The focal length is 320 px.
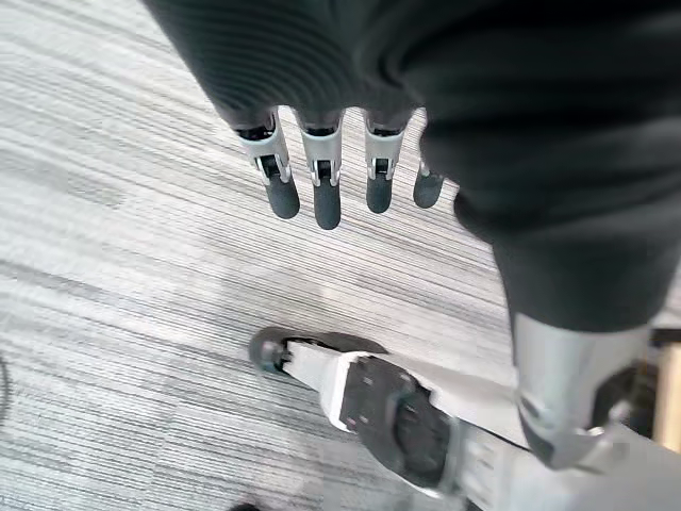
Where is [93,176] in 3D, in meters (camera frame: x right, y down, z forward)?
(-0.351, -0.119, 0.441)

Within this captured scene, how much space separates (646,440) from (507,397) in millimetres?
62

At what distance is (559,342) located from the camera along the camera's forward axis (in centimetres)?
6.3

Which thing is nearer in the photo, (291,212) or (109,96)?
(291,212)

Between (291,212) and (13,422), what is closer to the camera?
(291,212)

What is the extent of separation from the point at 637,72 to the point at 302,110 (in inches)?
2.73

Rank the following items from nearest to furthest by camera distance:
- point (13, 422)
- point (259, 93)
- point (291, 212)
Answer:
point (259, 93) < point (291, 212) < point (13, 422)

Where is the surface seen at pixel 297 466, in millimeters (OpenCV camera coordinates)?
(-73, 281, 444)

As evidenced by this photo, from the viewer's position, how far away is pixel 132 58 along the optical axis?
462mm

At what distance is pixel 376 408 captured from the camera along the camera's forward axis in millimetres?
229

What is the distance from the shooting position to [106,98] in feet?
1.477

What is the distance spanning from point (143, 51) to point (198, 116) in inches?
4.60

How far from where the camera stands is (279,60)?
67mm

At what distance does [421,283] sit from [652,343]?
0.328 metres

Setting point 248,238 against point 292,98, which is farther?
point 248,238

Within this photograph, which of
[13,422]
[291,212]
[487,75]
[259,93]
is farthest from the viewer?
[13,422]

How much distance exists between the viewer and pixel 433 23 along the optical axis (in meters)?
0.047

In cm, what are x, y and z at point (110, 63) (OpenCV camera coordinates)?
(-34.0, -28.3, 45.4)

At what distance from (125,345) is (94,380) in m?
0.054

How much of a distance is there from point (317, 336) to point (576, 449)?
1.335ft

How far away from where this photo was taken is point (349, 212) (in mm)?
510

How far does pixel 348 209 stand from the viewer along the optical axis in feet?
1.675

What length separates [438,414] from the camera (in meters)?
0.204
